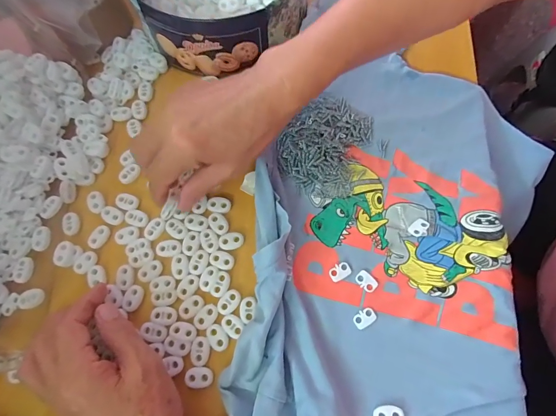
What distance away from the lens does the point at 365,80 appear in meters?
0.349

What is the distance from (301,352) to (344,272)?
76mm

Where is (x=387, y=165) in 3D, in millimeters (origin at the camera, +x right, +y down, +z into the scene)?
(105, -40, 321)

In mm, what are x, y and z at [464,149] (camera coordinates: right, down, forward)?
(180, -57, 324)

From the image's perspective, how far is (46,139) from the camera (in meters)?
0.329

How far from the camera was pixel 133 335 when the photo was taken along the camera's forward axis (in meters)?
0.254

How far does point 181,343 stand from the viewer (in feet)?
0.916

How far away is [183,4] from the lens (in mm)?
359

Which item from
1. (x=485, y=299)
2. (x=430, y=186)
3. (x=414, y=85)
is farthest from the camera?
(x=414, y=85)

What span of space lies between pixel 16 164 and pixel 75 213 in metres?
0.065

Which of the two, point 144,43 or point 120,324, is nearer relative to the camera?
point 120,324

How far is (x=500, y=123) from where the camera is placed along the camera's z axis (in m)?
0.351

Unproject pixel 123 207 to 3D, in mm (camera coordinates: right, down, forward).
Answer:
(-147, 0, 319)

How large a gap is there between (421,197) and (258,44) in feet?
0.706

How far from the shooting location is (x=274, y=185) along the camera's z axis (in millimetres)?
305

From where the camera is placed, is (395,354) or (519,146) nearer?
(395,354)

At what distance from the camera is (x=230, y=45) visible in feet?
1.062

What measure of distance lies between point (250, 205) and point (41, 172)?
20.1 centimetres

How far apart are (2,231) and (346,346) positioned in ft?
1.033

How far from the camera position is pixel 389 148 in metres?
0.326

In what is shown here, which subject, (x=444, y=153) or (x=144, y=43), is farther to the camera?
(x=144, y=43)

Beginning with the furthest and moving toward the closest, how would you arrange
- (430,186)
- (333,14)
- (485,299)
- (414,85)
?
(414,85) → (430,186) → (485,299) → (333,14)

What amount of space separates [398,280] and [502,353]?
0.094 metres
